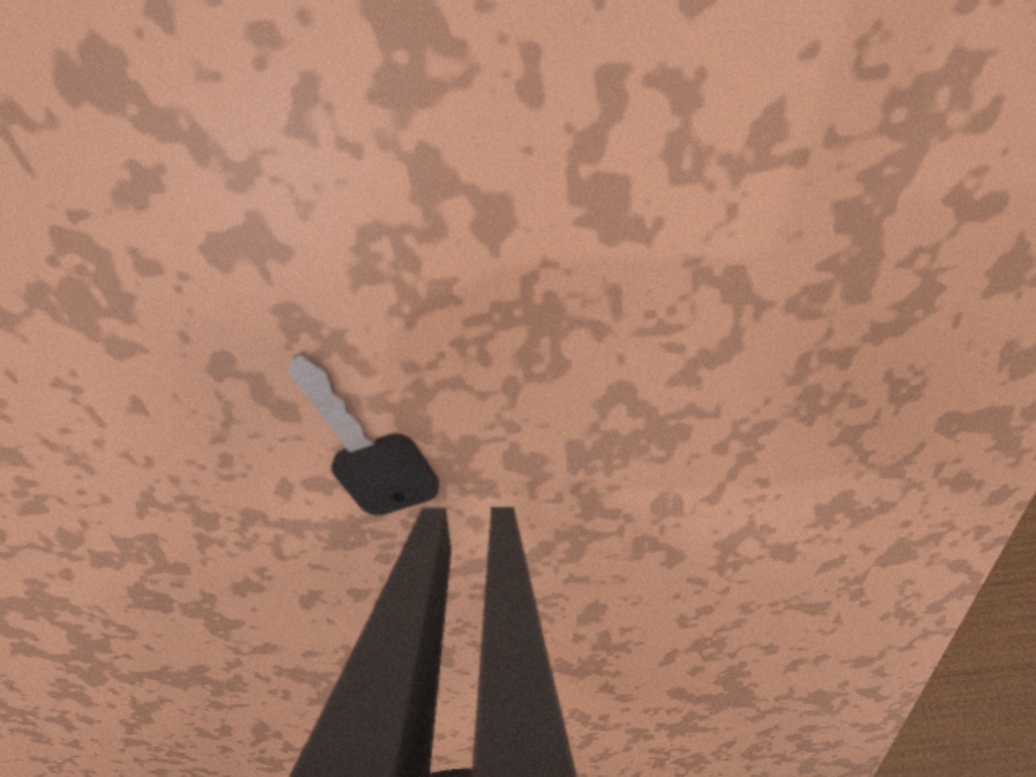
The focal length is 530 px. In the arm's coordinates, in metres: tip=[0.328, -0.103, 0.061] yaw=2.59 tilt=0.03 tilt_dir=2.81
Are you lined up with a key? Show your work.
Key: pixel (365, 454)
Spot straight below the gripper: (475, 444)
Offset right in the image ~ -0.030 m
Offset up in the image ~ 0.001 m
Image right, in the arm's axes = (cos(yaw), sin(yaw)) = (cos(2.59), sin(2.59)) = (-0.852, 0.524)
Image up, in the arm's axes = (-sin(yaw), cos(yaw)) = (-0.524, -0.852)
Move = offset right * image right + offset up * image up = -0.030 * (-0.852, 0.524) + 0.001 * (-0.524, -0.852) = (0.025, -0.017) m
New position = tip + move = (0.328, -0.103) + (0.025, -0.017) = (0.353, -0.120) m
Distance to move = sqrt(0.025**2 + (-0.017)**2) = 0.030 m
Lined up (within 0.02 m)? 0.030 >= 0.02, so no
